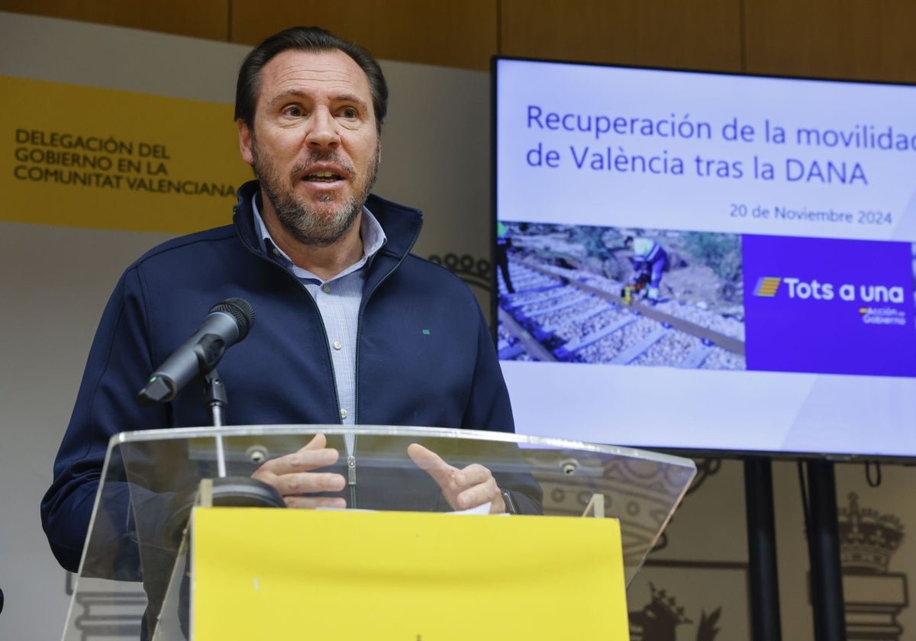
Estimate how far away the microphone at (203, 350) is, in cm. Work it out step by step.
Opposite edges: (248, 302), (152, 403)
Physical span across the view: about 10.2 cm
Span in pixels = sqrt((248 - 152)^2 + (403 - 302)^2) = 139 px
Focal length: about 2940 px
Distance = focal length * physical span / span in pixels = 2940 * 10.2 / 139 = 215.7 cm
